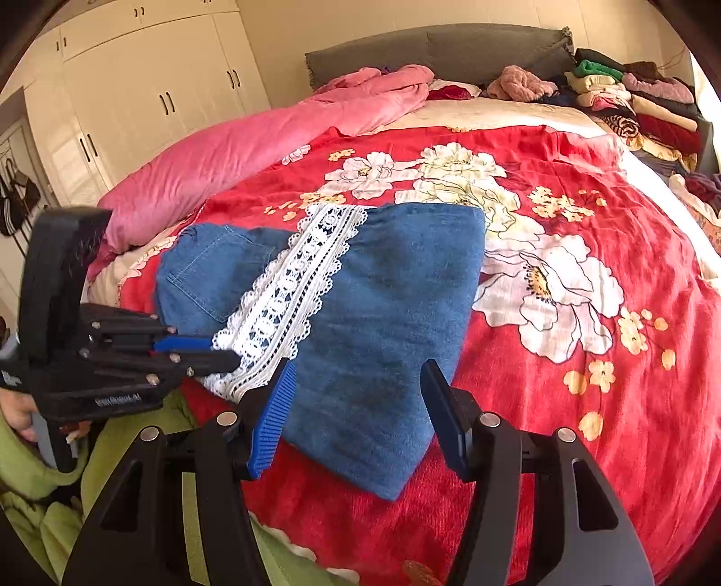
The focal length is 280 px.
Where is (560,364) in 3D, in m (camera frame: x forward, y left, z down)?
(0.136, -0.127, 0.043)

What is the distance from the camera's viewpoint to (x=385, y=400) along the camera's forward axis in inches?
5.93

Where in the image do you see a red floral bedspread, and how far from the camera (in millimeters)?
(586,397), 116 millimeters

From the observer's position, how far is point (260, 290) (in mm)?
222

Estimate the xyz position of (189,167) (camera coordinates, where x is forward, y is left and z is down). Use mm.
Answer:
(540, 415, -320)

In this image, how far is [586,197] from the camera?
258 millimetres

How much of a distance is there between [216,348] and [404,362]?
0.447 ft

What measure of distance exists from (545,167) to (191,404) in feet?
1.813

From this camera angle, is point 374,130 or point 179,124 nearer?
point 374,130

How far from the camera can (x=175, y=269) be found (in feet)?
0.843

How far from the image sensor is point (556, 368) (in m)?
0.136

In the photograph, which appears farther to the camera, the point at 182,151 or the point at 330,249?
the point at 182,151

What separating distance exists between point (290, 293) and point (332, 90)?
4.418ft

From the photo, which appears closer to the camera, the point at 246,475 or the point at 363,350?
the point at 246,475

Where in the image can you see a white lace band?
(289, 307)

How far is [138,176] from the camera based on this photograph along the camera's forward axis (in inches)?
19.03

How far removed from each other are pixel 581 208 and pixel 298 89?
2865 mm

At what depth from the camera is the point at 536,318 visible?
16.4 cm

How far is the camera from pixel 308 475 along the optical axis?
14.2cm
